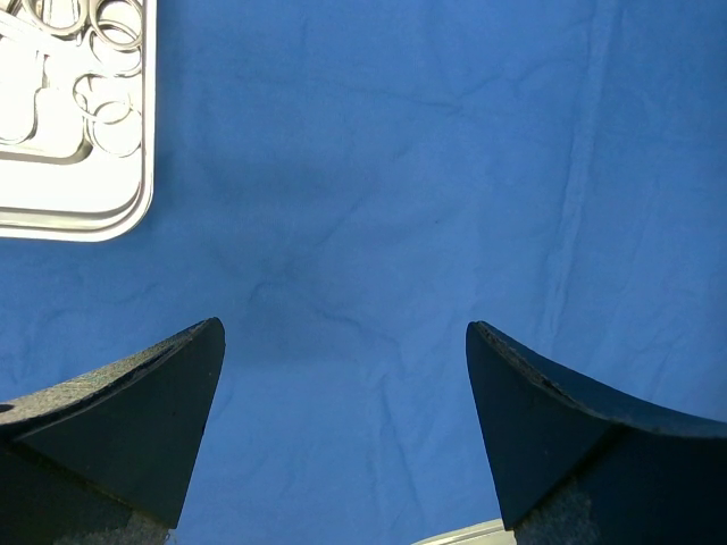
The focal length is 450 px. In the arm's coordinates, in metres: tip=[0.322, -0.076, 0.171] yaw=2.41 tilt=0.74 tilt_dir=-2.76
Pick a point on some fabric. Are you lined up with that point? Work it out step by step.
Fabric: at (390, 173)
Going straight down, the gripper lands at: (268, 252)
Error right in the image: about 0.086 m
Error up in the image: about 0.050 m
Image right, in the arm's axes = (cos(yaw), sin(yaw)) = (cos(2.41), sin(2.41)) = (-0.744, 0.668)
Image up, in the arm's axes = (-sin(yaw), cos(yaw)) = (-0.668, -0.744)
Move = error right * image right + error up * image up = 0.086 * (-0.744, 0.668) + 0.050 * (-0.668, -0.744) = (-0.097, 0.020) m
New position = tip + move = (0.322, -0.076) + (-0.097, 0.020) = (0.225, -0.056) m
Distance to move = sqrt((-0.097)^2 + 0.020^2) = 0.099 m
Lined up (within 0.02 m)? 0.099 >= 0.02, so no
